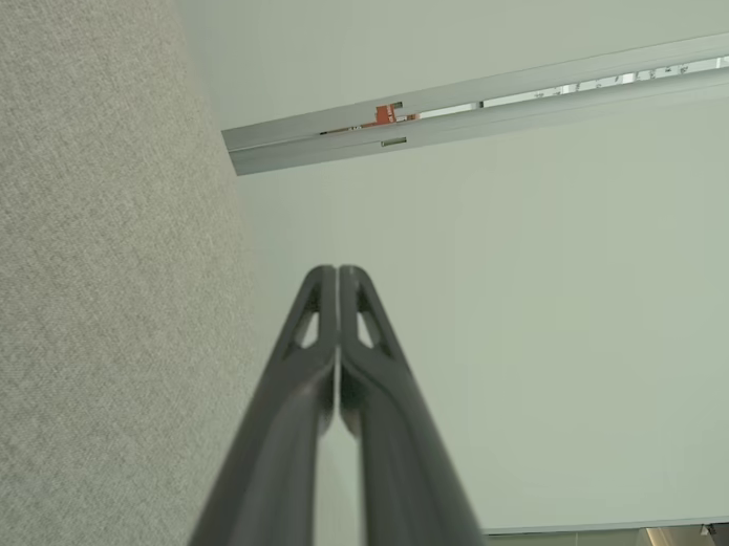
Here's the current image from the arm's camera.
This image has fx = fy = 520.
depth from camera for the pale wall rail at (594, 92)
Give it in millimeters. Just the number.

661

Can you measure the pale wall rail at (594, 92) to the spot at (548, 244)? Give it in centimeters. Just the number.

22.4

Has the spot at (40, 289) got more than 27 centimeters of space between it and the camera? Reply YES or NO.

NO.

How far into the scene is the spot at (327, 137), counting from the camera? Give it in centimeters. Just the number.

69.9

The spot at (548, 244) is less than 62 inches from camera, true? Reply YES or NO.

YES.

